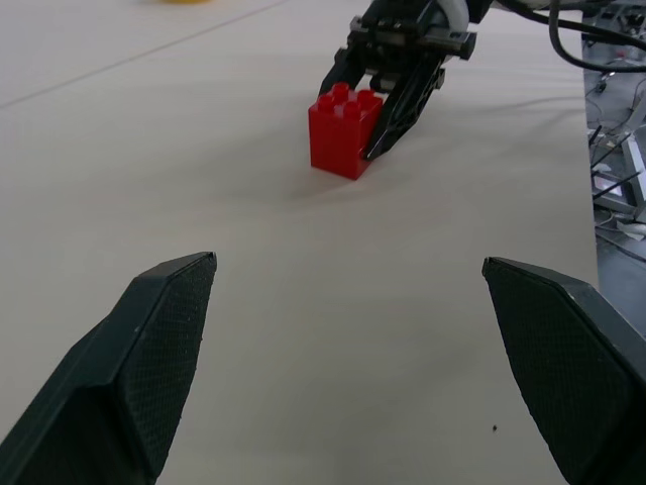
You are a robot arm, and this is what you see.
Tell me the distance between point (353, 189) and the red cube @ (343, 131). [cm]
3.3 centimeters.

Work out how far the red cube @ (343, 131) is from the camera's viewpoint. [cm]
22.6 centimeters.

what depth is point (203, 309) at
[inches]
3.7 inches.

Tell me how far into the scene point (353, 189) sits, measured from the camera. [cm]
23.4 centimeters.

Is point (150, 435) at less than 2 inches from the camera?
No.

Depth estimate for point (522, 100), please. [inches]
13.3 inches.

